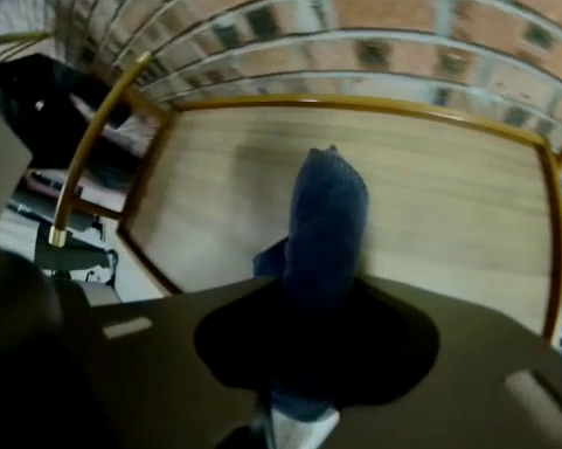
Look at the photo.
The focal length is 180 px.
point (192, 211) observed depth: 0.238 m.
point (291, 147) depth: 0.188 m.
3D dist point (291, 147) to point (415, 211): 0.146 m.
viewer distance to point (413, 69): 0.125 m.
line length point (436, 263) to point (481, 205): 0.072 m.
